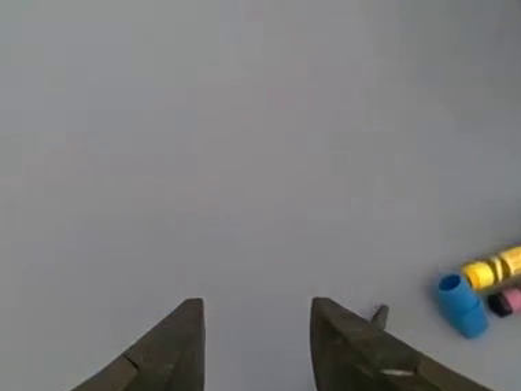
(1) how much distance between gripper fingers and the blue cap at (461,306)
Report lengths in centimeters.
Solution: 7.8
